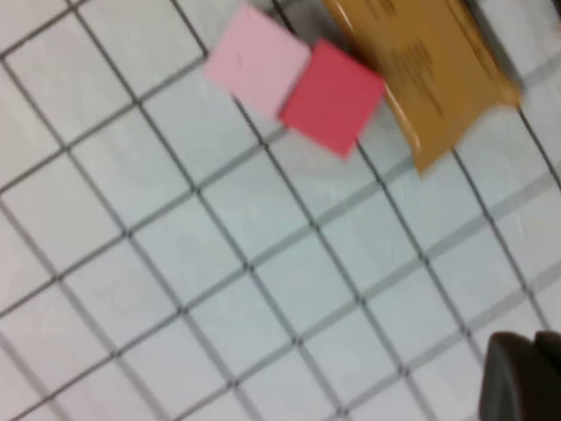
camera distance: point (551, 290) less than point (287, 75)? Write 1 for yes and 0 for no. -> 0
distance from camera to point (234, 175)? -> 30.0 cm.
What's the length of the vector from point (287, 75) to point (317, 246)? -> 9.5 cm.
